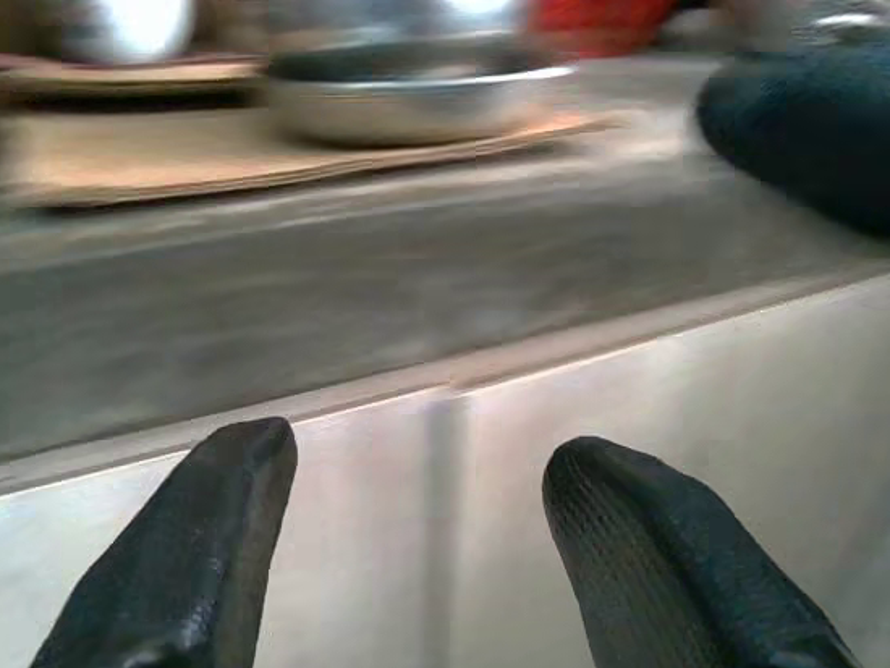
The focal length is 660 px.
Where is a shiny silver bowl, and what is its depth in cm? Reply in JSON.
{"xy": [392, 93], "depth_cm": 26.5}
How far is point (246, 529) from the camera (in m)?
0.071
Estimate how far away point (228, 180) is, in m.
0.250
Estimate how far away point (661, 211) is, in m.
0.304
